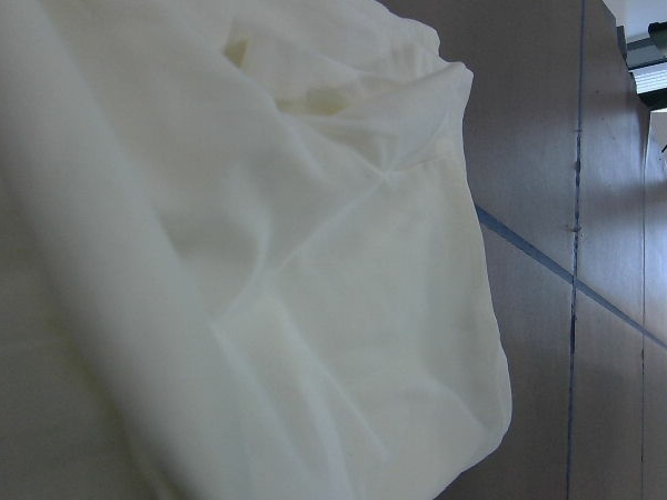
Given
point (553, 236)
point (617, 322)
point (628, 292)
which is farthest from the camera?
point (628, 292)

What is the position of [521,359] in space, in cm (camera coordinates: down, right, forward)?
(8.8, 15.1, 41.6)

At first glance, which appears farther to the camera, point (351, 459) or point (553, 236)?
point (553, 236)

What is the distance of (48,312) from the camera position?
140 mm

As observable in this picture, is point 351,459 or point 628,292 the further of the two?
point 628,292

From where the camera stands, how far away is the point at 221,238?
0.598 feet

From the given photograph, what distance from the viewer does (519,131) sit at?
436 millimetres

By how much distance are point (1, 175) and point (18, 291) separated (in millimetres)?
31

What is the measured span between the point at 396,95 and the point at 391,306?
4.25 inches

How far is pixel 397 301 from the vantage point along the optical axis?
0.882 feet

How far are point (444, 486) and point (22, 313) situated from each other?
0.25 meters

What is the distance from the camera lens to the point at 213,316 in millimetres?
179

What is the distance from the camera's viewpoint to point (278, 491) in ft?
0.64

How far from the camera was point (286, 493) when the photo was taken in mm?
196

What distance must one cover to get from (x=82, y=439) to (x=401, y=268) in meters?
0.17

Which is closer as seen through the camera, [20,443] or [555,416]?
[20,443]

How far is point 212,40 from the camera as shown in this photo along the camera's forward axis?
18.3 centimetres

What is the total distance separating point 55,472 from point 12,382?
2.8 centimetres

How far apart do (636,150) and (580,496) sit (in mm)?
583

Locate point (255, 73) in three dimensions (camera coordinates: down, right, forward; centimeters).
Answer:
(-6.8, -3.0, 19.8)

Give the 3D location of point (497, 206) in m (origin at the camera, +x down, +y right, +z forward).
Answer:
(-0.033, 0.124, 0.392)

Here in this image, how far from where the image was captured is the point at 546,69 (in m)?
0.50

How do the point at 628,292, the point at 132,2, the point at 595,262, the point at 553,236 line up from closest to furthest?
the point at 132,2 < the point at 553,236 < the point at 595,262 < the point at 628,292
